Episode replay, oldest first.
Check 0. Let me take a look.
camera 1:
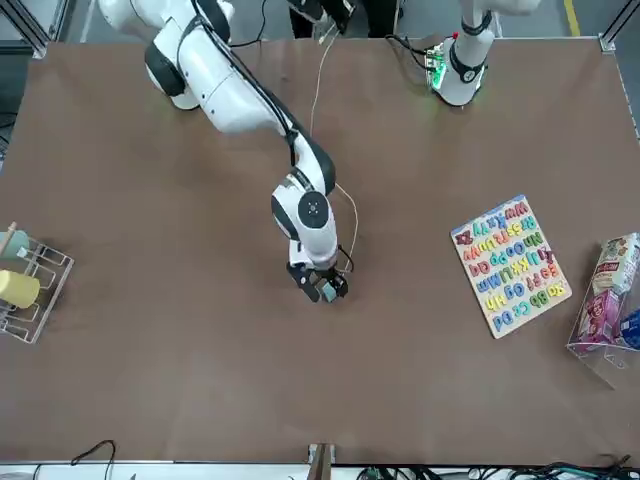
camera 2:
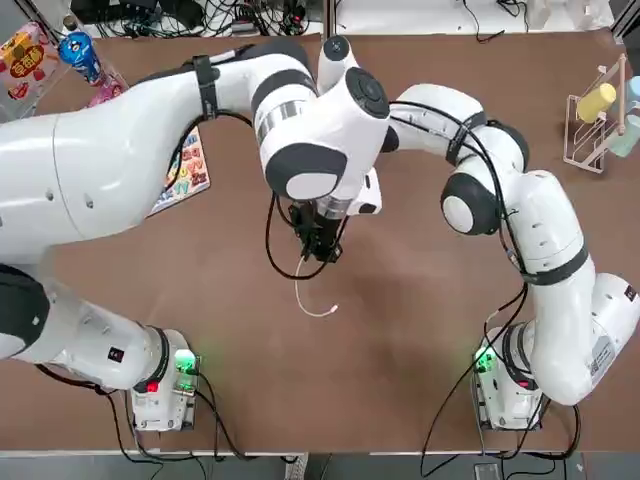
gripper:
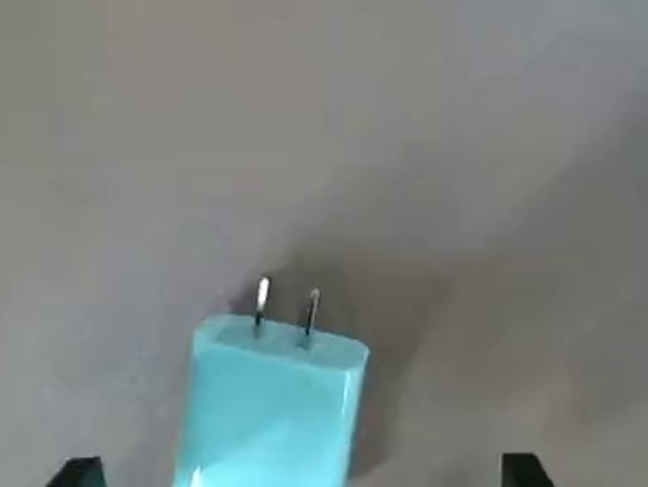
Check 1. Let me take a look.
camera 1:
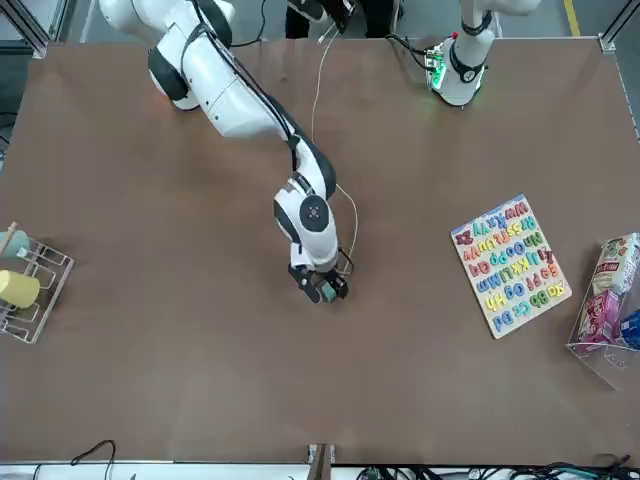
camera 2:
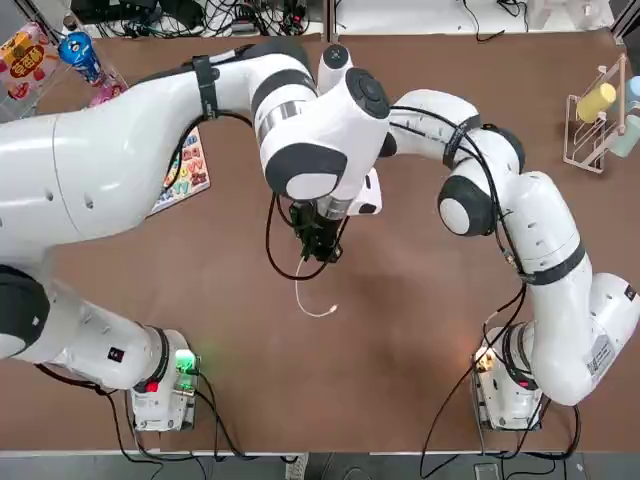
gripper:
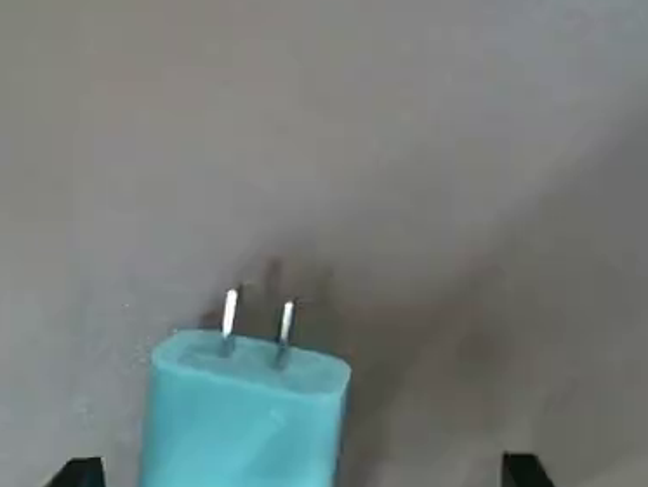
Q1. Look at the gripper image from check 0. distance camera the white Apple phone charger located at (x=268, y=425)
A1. About 0.160m from the camera.

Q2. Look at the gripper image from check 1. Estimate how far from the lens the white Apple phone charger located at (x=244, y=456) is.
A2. Maybe 0.139m.

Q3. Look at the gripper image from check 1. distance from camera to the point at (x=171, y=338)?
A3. 0.156m, roughly.

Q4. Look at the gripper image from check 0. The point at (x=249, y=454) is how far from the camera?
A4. 0.161m.

